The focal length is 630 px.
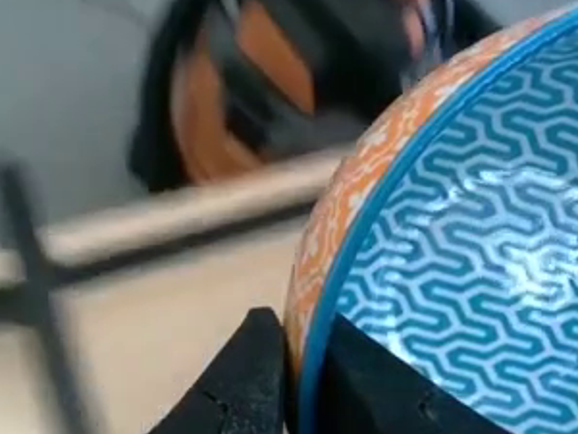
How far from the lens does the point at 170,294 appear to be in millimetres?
316

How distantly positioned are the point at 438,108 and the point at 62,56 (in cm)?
147.1

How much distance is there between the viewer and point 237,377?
0.253ft

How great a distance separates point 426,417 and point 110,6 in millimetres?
1609

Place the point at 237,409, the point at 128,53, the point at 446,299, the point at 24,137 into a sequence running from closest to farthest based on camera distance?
the point at 237,409 < the point at 446,299 < the point at 24,137 < the point at 128,53

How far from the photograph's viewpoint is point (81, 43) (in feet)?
4.741

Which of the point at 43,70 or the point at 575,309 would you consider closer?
the point at 575,309

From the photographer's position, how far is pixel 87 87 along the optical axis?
139.7 cm

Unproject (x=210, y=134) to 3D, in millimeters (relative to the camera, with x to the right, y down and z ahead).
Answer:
(-129, -135, 1018)

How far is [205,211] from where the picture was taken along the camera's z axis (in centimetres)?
36.5

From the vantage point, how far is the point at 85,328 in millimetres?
298

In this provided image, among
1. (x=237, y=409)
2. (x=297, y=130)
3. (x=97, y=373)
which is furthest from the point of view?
(x=297, y=130)

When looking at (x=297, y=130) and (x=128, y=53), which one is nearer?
(x=297, y=130)

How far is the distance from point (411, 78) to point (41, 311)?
744 millimetres

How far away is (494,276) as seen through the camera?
0.421ft

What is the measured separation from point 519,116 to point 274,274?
222mm

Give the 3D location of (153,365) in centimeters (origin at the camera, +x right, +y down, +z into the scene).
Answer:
(-6.7, 7.3, 29.9)

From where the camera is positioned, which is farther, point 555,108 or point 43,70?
point 43,70

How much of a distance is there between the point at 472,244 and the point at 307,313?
5.1cm

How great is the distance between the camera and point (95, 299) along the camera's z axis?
305 mm

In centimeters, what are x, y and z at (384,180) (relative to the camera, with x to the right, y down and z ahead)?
(1.4, -0.5, 9.3)

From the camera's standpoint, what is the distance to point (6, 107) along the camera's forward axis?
4.342ft

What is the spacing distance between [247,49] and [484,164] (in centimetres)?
86.5
